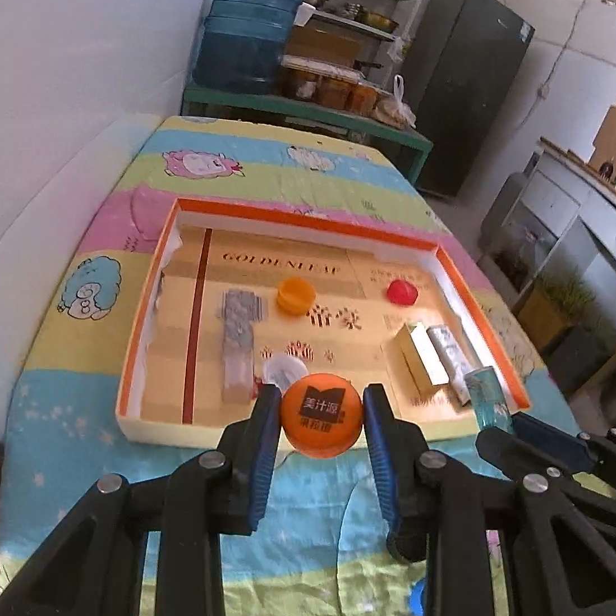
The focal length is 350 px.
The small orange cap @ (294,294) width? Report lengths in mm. 33 millimeters, roughly.
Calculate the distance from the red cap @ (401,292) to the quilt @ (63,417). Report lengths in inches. My estimate is 11.8 inches.
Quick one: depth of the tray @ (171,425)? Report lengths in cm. Around 15.2 centimeters.
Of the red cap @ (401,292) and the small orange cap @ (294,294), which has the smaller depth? It's the small orange cap.
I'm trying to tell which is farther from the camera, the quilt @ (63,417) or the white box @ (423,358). The white box is further away.
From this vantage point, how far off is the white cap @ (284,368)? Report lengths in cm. That's 22.5 centimeters.
